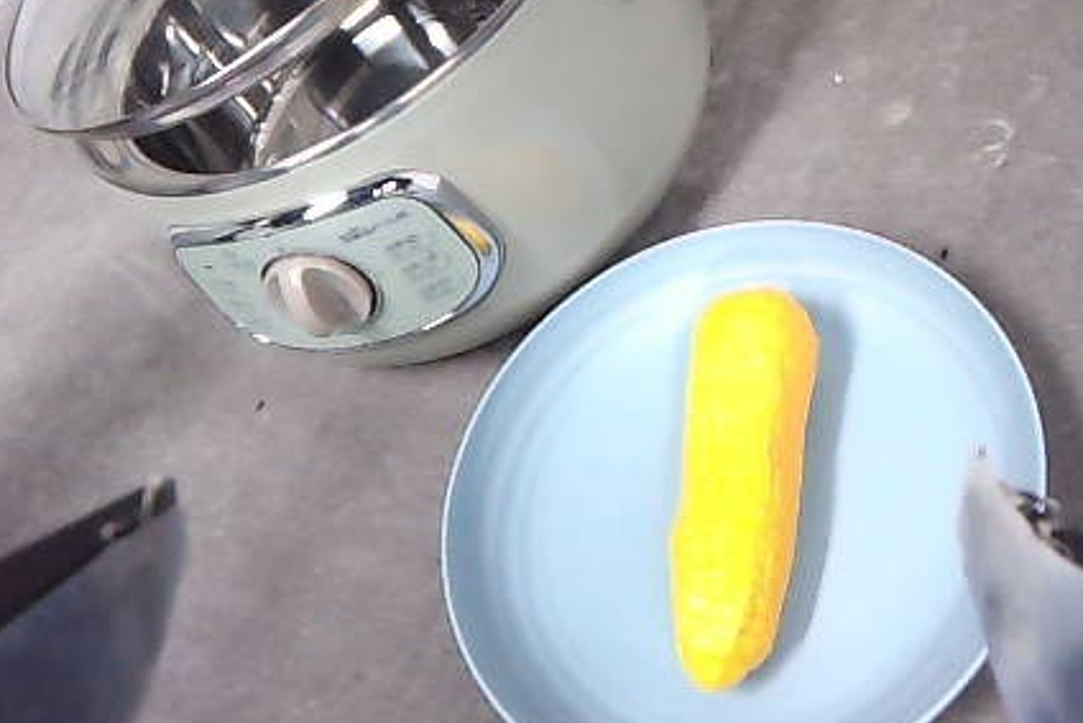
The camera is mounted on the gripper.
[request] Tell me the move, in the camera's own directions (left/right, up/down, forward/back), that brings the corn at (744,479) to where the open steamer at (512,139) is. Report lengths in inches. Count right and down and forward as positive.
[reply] (-2.9, -4.3, +1.6)
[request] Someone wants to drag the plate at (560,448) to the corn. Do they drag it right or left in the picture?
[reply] right
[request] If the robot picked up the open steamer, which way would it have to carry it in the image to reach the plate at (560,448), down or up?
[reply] down
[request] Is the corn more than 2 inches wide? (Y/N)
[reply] N
